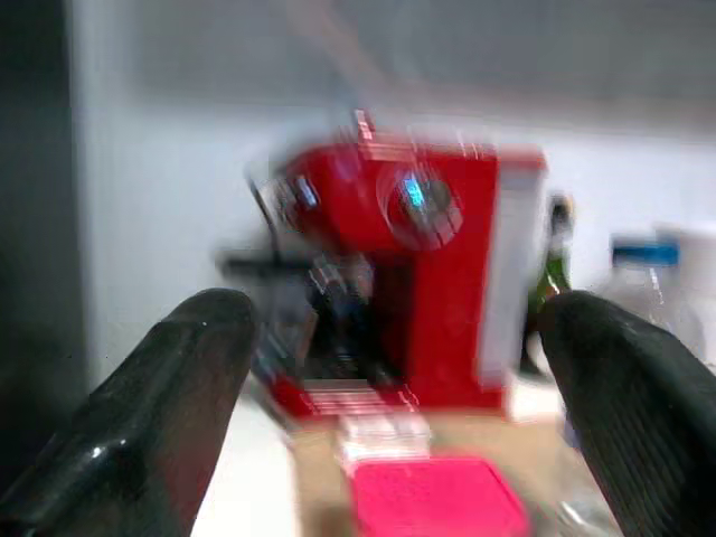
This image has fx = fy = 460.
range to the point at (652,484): 6.4 centimetres
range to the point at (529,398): 56.0 centimetres
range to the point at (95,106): 53.8 centimetres
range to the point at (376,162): 40.8 centimetres
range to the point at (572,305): 9.0 centimetres
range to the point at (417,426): 44.1 centimetres
